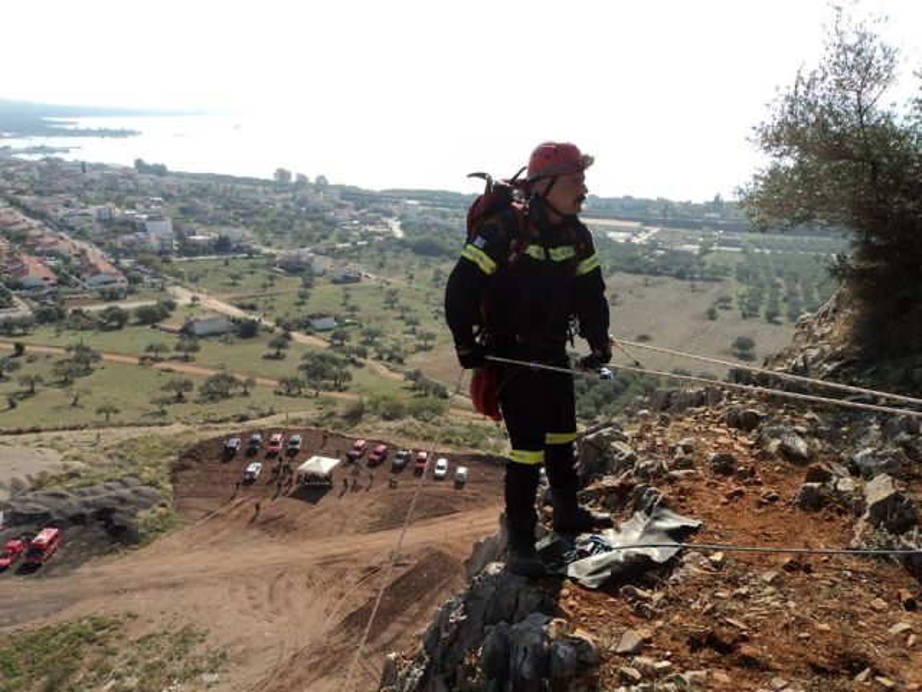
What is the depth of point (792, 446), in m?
6.172
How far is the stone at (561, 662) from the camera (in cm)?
388.3
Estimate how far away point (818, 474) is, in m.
5.672
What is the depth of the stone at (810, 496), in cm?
531.6
